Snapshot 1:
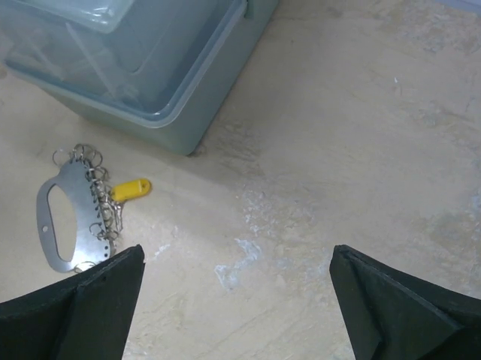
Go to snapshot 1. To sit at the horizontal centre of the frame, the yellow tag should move right.
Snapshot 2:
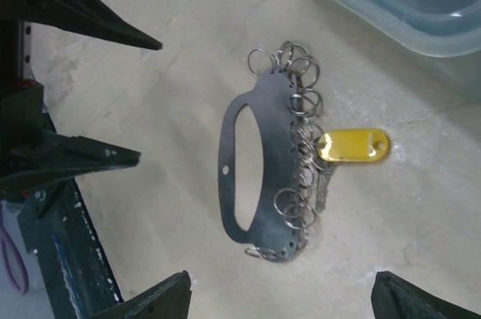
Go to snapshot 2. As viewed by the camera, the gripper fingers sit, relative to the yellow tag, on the left.
